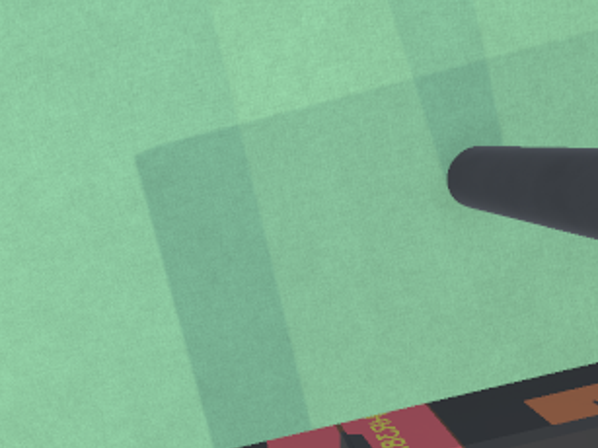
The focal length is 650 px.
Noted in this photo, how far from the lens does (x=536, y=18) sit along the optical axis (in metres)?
0.986

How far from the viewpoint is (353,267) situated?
39.11 inches

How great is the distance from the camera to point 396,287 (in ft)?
3.304

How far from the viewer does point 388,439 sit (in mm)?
170

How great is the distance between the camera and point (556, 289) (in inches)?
41.10
